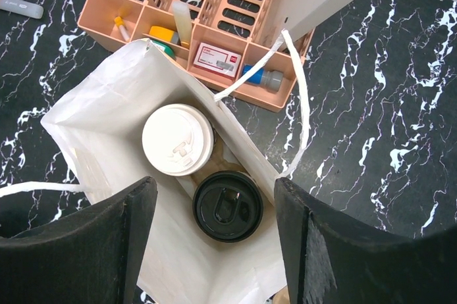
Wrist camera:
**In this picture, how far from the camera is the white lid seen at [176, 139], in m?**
The white lid seen at [176, 139] sits about 0.343 m away.

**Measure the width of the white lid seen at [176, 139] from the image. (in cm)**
About 8.8 cm, judging by the image.

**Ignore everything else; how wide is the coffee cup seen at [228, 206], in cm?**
Roughly 8.4 cm.

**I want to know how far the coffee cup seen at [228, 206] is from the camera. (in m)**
Maybe 0.341 m.

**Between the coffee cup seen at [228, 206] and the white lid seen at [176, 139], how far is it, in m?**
Approximately 0.100 m.

